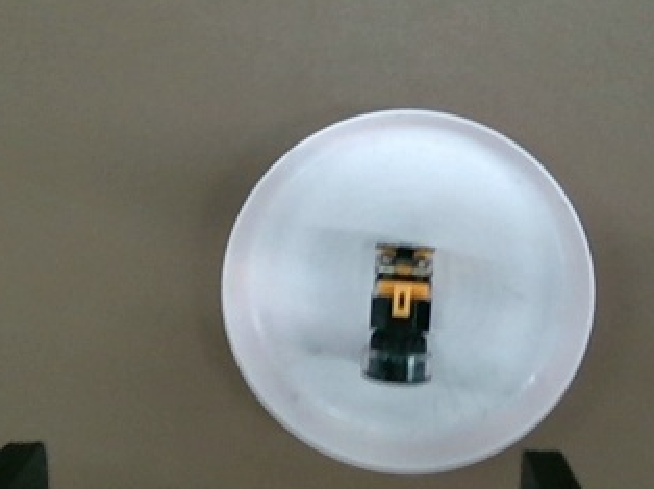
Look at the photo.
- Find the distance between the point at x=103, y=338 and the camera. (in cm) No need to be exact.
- 44 cm or so.
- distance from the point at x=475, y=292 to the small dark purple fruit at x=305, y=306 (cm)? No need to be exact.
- This image doesn't seem to have a small dark purple fruit in it.
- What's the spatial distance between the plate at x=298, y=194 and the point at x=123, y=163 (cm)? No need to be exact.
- approx 10 cm
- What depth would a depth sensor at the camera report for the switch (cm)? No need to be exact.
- Maybe 39 cm.
